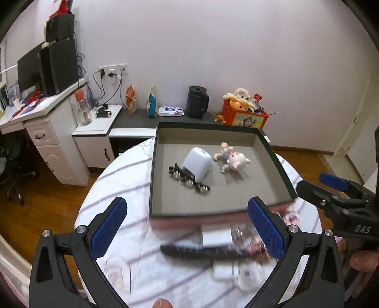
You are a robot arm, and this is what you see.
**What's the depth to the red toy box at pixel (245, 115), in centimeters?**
Approx. 95.8 centimeters.

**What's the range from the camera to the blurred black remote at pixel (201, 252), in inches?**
Approx. 6.8 inches.

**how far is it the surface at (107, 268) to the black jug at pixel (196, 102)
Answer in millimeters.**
Approx. 1011 millimeters.

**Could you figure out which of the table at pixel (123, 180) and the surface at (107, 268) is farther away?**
The table at pixel (123, 180).

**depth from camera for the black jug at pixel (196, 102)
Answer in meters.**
Approx. 0.974 meters.

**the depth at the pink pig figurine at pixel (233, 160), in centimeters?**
Approx. 29.4 centimeters.

